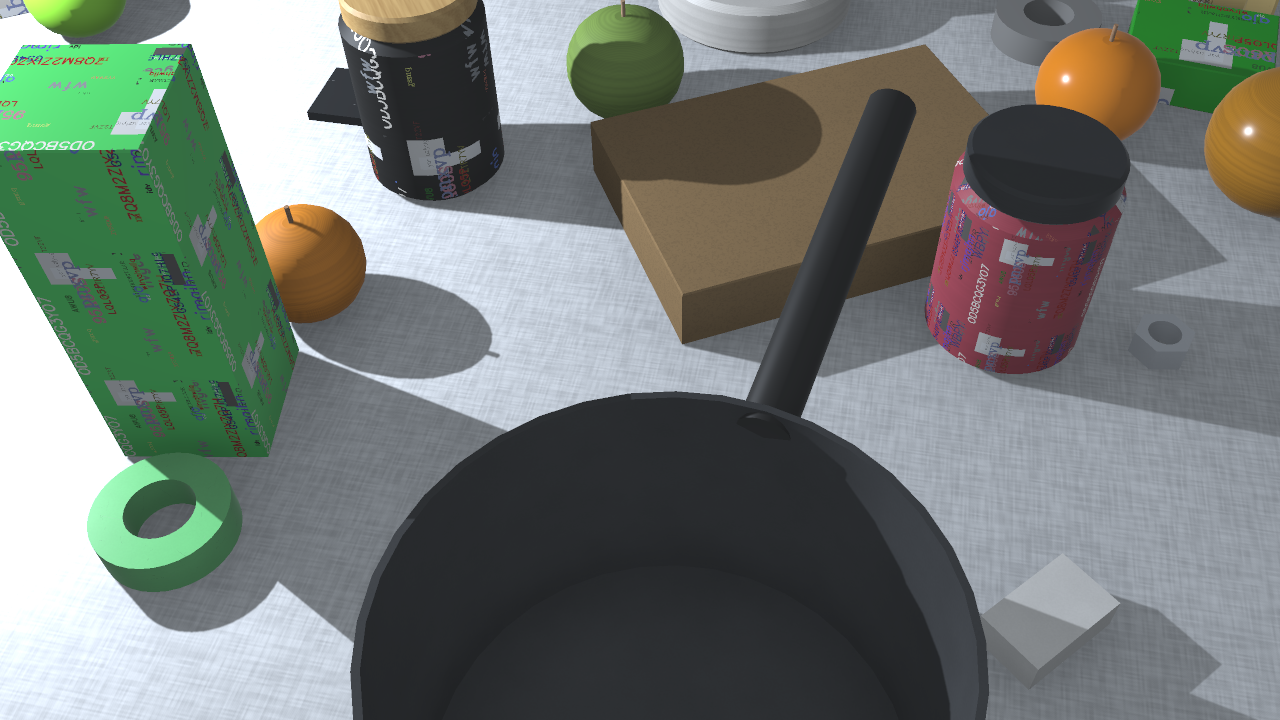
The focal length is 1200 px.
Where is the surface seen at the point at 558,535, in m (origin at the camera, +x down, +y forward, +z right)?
(0.072, 0.493, -0.033)

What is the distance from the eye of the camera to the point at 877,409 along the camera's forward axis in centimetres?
58.8

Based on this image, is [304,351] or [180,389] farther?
[304,351]

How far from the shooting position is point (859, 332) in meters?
0.62

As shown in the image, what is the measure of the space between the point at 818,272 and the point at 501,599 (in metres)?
0.18

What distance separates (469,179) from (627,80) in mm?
109

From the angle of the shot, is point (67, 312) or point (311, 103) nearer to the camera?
point (67, 312)

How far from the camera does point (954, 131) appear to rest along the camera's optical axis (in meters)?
0.67

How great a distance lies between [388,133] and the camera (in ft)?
2.17

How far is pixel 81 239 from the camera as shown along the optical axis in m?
0.47

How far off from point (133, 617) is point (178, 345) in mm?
120

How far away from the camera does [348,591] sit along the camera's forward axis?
527 mm

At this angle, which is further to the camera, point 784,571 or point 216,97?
point 216,97

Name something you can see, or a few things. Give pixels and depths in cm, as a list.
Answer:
- box [769,182]: 64.8 cm

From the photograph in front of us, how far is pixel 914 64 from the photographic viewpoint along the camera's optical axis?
0.72 metres

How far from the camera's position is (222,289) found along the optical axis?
519mm

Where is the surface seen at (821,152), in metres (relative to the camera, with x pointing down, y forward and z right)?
(-0.114, 0.664, 0.100)

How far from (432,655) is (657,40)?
0.40 m
